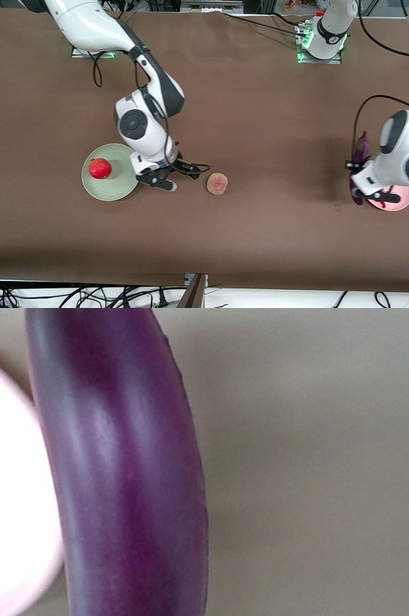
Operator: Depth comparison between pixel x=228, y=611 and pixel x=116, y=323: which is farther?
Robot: Pixel x=228, y=611
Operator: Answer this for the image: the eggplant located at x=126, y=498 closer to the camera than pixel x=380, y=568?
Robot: Yes
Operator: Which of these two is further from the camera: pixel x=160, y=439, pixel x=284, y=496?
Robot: Pixel x=284, y=496
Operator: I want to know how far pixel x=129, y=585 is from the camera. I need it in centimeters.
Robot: About 11.8 cm
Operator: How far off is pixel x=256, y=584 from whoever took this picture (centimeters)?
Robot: About 30.2 cm
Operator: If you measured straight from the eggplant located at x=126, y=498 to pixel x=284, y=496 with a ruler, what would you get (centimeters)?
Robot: About 18.1 cm
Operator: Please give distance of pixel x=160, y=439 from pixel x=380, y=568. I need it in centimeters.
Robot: About 22.7 cm
